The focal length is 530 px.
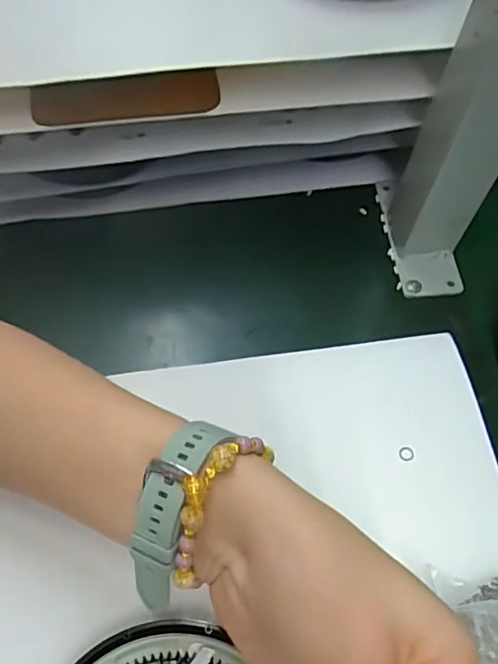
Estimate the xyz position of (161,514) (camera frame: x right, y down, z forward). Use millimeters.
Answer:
(-32, 65, 178)

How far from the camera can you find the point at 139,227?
16.19 inches

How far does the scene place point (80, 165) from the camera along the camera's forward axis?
0.342m

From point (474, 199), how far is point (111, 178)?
220 millimetres

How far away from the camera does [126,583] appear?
0.831ft

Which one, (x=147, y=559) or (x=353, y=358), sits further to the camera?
(x=353, y=358)

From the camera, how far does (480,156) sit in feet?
1.052

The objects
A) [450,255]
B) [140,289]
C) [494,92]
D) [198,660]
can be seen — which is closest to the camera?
[198,660]

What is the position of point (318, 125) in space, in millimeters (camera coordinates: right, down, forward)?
(38, -113, 350)

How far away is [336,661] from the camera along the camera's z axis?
0.459 ft

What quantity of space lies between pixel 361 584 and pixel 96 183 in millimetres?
304

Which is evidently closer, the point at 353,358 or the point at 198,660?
the point at 198,660

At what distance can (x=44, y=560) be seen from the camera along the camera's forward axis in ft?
0.847

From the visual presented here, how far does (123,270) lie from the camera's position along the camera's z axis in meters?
0.449

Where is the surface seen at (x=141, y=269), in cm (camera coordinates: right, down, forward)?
(-9.0, -4.4, 44.9)

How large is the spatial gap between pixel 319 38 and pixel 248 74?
0.260 ft

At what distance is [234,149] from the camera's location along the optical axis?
0.355 m

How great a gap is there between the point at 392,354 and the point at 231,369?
3.91 inches

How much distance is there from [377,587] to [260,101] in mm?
268

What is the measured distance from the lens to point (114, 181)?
369 millimetres

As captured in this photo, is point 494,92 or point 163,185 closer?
point 494,92

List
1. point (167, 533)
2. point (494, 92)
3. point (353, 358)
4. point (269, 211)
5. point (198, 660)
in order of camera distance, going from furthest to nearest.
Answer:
point (269, 211) > point (353, 358) > point (494, 92) > point (198, 660) > point (167, 533)

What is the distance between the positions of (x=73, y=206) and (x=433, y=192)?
229mm
